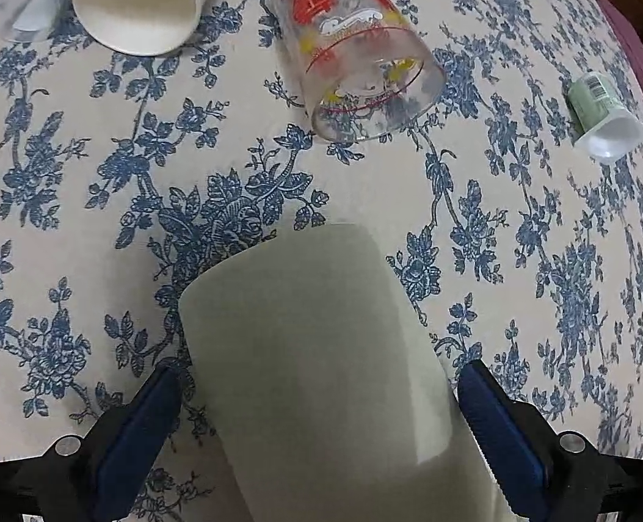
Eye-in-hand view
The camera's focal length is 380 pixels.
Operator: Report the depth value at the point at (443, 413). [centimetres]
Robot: It's about 11.4 centimetres away.
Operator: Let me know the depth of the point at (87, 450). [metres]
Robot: 0.066 metres from the camera.
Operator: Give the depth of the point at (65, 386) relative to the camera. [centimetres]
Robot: 12.3 centimetres, roughly.
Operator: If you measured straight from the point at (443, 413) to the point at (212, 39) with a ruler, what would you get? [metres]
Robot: The distance is about 0.210 metres.
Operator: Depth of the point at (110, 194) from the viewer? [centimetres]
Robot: 14.6 centimetres or so.
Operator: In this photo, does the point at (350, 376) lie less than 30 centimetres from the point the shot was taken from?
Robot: yes
